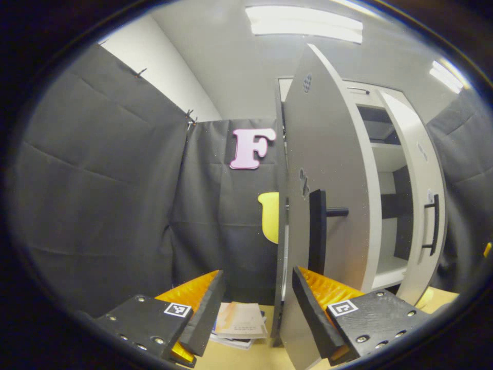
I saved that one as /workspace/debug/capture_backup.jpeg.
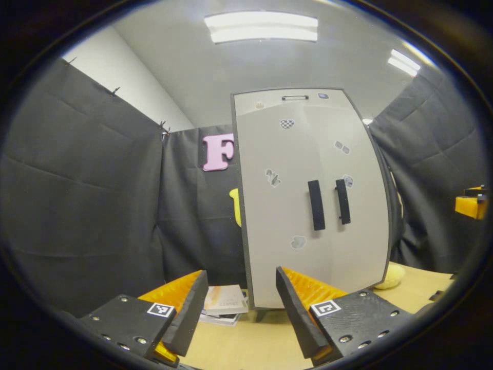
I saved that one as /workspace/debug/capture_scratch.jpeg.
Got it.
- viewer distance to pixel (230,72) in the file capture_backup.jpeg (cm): 186.6
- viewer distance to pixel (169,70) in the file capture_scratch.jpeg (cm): 167.4
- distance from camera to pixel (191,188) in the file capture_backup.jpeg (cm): 95.3
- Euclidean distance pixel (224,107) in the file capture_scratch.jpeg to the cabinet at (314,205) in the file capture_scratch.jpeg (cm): 284.6
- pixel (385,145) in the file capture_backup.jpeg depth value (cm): 35.3
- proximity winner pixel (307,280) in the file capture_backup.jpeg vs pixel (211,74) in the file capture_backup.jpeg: pixel (307,280) in the file capture_backup.jpeg
